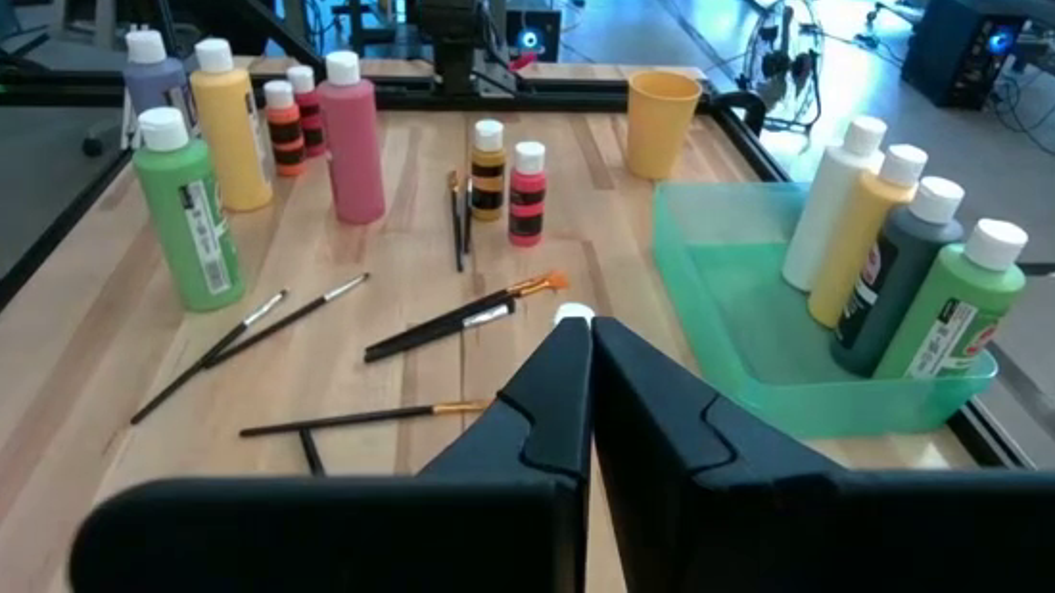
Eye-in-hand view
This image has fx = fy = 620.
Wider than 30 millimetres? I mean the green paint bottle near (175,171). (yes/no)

Yes

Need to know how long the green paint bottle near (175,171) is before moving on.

163 millimetres

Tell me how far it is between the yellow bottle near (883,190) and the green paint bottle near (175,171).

513 millimetres

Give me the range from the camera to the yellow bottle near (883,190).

461 millimetres

